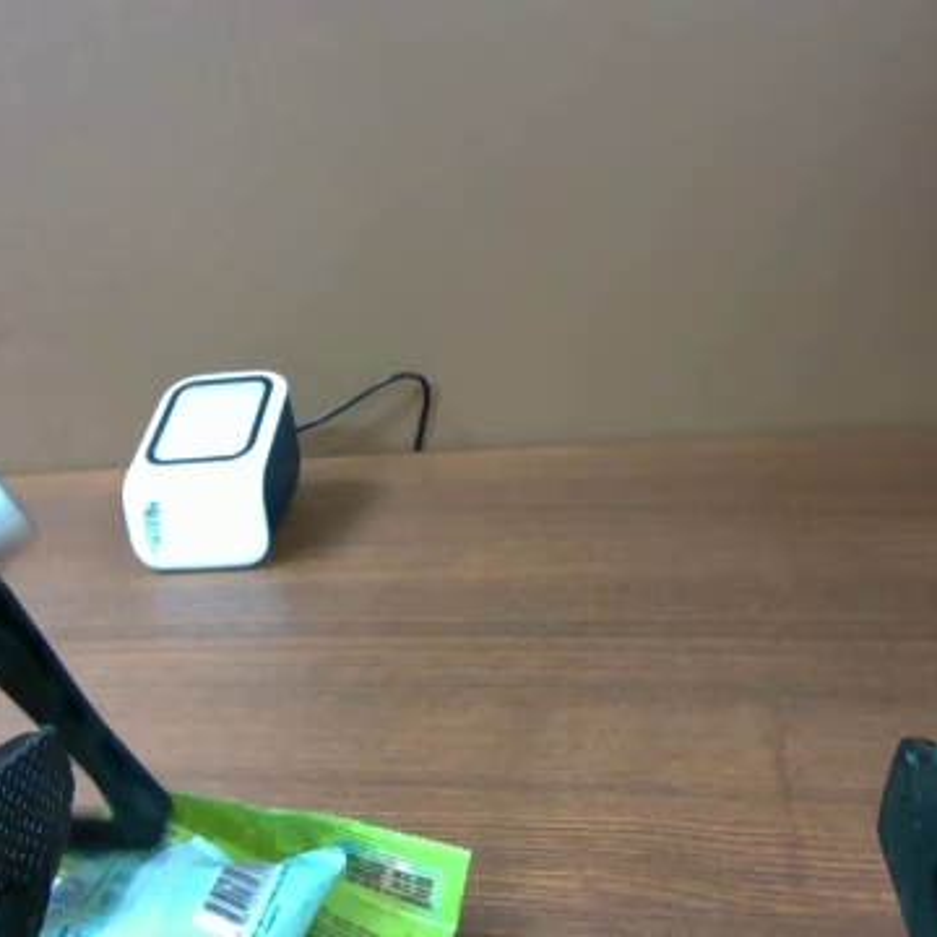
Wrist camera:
- Say how the jaws should travel, in their own frame, to arrive at the green packet.
- Left by 2.5 cm / down by 16.2 cm / forward by 11.6 cm
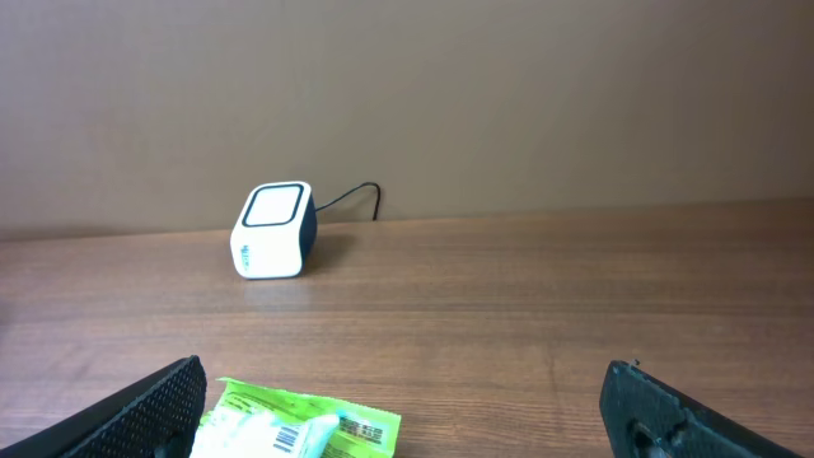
- Say how the jaws should travel, in their own frame, to arrive at the green packet.
- Left by 2.7 cm / down by 16.3 cm / forward by 11.2 cm
